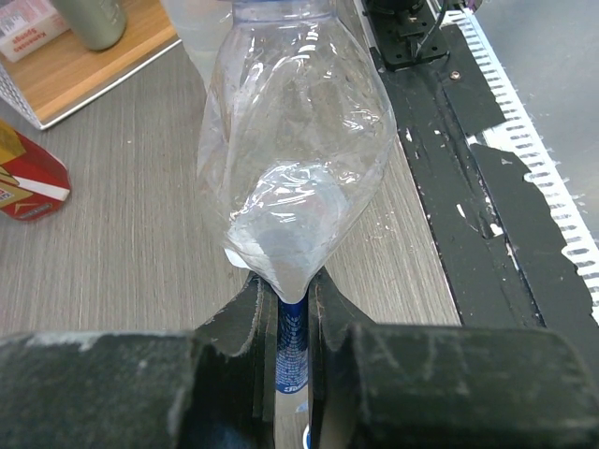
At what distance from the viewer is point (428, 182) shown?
34.9 cm

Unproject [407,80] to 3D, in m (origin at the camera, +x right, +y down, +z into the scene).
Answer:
(0.117, -0.159, 0.400)

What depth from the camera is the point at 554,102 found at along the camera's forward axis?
36.6 cm

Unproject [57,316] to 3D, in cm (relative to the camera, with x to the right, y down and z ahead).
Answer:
(-22.7, 8.4, 34.0)

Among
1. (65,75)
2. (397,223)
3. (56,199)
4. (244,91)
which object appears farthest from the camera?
(65,75)

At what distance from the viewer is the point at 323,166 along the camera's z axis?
3.99 inches

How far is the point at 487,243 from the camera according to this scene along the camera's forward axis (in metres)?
0.319

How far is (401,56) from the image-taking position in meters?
0.404

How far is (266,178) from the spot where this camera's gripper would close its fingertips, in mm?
60

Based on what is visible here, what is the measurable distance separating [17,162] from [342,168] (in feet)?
1.161

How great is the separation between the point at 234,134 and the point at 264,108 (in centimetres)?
1.1

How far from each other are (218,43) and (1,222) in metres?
0.303

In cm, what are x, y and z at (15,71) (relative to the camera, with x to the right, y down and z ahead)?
(-36.4, -19.8, 46.4)

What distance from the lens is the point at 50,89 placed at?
444mm

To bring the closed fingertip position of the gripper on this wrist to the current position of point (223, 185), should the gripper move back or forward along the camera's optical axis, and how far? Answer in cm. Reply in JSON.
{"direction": "back", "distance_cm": 4.9}

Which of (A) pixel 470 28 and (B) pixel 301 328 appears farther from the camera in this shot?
(A) pixel 470 28

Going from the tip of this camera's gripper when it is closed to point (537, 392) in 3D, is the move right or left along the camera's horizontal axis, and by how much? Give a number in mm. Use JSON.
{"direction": "right", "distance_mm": 24}

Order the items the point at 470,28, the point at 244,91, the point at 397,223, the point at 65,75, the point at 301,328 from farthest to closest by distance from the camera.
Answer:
the point at 65,75, the point at 470,28, the point at 397,223, the point at 301,328, the point at 244,91

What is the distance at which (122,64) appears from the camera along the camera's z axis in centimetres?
44.7

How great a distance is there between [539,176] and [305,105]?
32.6 cm

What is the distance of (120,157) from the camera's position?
406 millimetres

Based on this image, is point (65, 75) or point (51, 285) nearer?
point (51, 285)

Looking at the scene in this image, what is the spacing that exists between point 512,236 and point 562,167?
0.089 meters

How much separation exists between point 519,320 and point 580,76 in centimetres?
27.0

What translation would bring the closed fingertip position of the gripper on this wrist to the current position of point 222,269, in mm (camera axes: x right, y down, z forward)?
(-69, 22, 190)

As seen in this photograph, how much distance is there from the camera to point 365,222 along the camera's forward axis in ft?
1.119
